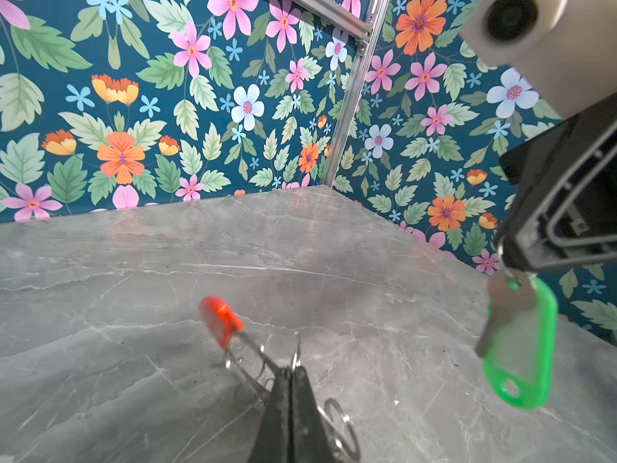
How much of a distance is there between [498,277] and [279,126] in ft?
2.058

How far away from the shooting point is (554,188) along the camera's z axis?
106 mm

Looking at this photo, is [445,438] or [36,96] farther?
[36,96]

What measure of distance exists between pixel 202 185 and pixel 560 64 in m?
0.562

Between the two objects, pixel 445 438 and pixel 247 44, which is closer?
pixel 445 438

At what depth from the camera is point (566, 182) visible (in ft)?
0.351

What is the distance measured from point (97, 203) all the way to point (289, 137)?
1.492ft

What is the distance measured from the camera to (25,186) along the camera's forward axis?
35.4 centimetres

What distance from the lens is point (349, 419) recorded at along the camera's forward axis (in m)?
0.248

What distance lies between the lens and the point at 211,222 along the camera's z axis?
47.2cm

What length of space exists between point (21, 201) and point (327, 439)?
527 millimetres

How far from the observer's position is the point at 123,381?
21.7cm

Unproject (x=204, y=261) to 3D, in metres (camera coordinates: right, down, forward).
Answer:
(-0.156, 0.042, 0.378)

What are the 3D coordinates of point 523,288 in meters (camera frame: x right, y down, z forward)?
(0.081, 0.020, 0.103)

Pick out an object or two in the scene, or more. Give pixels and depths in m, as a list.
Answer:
- key (509,301): 0.106 m

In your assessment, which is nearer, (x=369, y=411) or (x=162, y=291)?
(x=369, y=411)

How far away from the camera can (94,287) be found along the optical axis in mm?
287

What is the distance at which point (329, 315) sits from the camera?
0.357m
